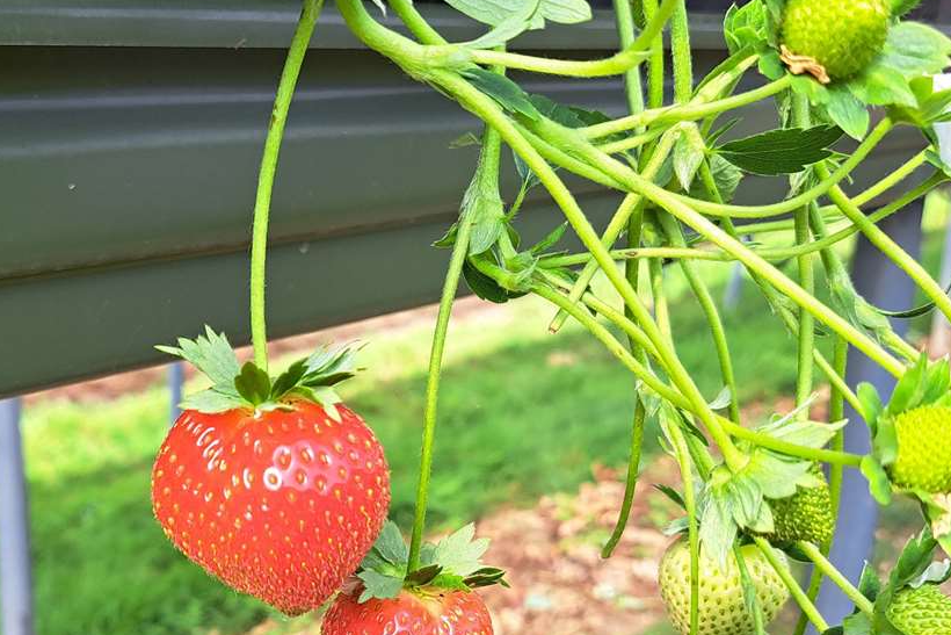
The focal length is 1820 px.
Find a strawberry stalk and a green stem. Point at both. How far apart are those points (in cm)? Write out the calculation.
Strawberry stalk: at (271, 152), depth ≈ 28.9 cm
Green stem: at (438, 358), depth ≈ 30.8 cm
Gap in the image plane ≈ 4.2 cm
Depth gap = 30.8 − 28.9 = 1.9 cm
Total distance = √(gap in the image plane² + depth gap²) = √(4.2² + 1.9²) = 4.6 cm
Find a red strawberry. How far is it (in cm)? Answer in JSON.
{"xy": [270, 476], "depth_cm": 31.8}
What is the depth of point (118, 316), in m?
0.398
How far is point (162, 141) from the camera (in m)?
0.386
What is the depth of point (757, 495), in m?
0.296
